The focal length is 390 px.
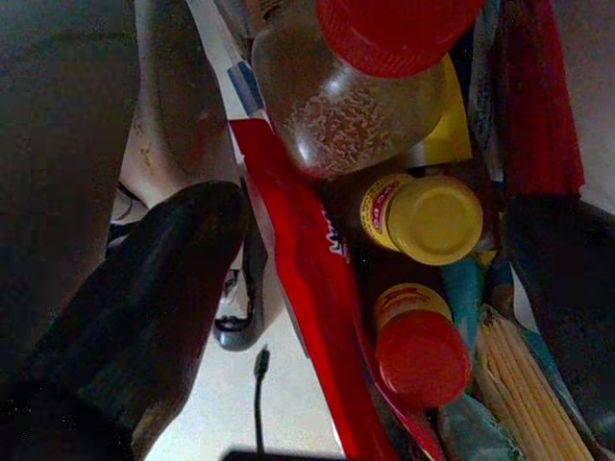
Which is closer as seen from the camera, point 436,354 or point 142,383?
point 142,383

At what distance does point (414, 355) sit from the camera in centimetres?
12.1

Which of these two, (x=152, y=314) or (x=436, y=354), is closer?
(x=152, y=314)

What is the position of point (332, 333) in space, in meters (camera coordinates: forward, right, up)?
(0.142, 0.009, -0.039)

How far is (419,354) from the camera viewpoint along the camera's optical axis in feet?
0.40

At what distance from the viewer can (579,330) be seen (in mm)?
70

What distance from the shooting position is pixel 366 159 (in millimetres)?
133

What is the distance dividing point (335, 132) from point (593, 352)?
8.6cm

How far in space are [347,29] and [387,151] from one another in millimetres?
67

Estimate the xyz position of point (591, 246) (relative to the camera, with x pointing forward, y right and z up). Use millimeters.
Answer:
(71, 52, -4)

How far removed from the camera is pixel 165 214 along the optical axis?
0.232ft

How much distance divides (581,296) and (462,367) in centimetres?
6.1

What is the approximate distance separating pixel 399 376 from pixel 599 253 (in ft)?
0.23

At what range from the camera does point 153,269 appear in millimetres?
62

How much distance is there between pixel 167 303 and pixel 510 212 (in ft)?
0.26

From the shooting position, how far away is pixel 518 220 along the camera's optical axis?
90 mm

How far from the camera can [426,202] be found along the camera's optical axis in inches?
4.63

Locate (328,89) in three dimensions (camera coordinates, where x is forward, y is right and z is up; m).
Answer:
(0.114, 0.006, 0.040)

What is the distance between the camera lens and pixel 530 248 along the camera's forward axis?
8.4 cm
